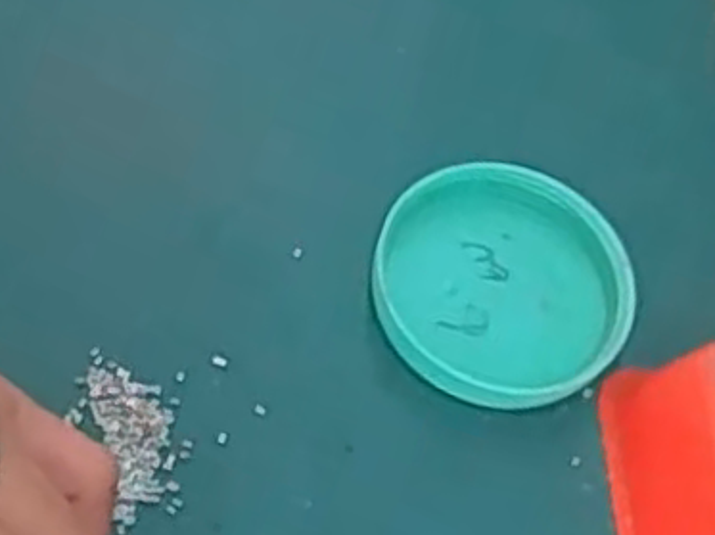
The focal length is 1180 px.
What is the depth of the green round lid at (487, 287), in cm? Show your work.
Opposite edges: (370, 287), (636, 287)
Actual size ≈ 7.0 cm
Size in pixels = 636 - 370 = 266 px
Distance from the camera = focal length × actual size / size in pixels = 1180 × 7.0 / 266 = 31.1 cm
